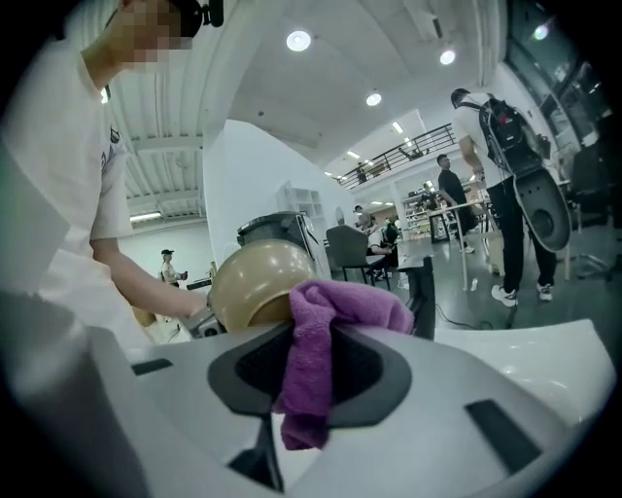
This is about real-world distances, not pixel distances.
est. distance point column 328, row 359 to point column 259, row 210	210 cm
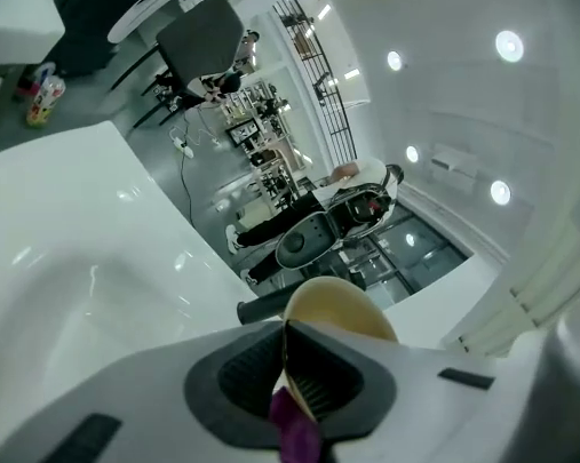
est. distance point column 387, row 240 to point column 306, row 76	459 cm
